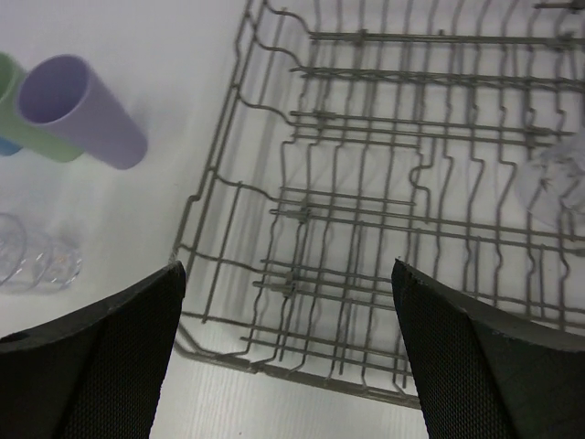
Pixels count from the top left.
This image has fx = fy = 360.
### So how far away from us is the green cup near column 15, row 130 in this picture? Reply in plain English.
About 15.8 in.

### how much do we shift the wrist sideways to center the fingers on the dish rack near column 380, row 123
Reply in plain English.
Maybe 4.3 in right.

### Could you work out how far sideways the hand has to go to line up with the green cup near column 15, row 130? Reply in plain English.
Roughly 12.2 in left for the green cup near column 15, row 130.

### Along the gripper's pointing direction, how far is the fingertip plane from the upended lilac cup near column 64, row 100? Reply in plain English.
The upended lilac cup near column 64, row 100: 11.5 in.

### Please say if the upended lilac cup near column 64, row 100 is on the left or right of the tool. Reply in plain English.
left

